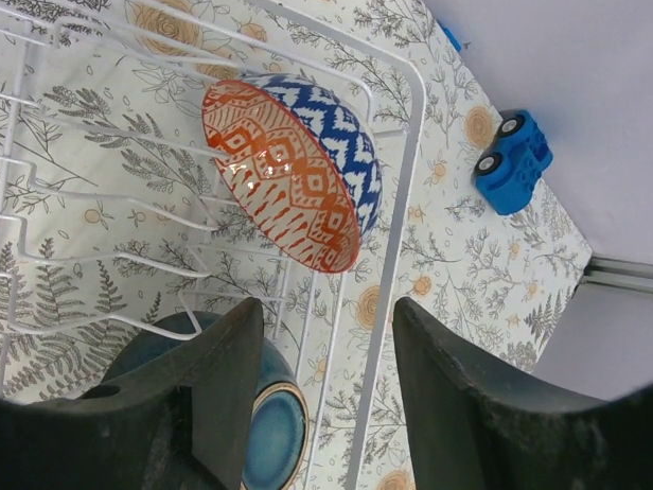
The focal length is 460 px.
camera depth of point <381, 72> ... 0.375m.
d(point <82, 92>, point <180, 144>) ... 0.062m.
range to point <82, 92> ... 0.268m.
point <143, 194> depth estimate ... 0.291m.
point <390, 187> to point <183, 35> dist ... 0.195m.
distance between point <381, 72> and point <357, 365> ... 0.245m.
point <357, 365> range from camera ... 0.393m.
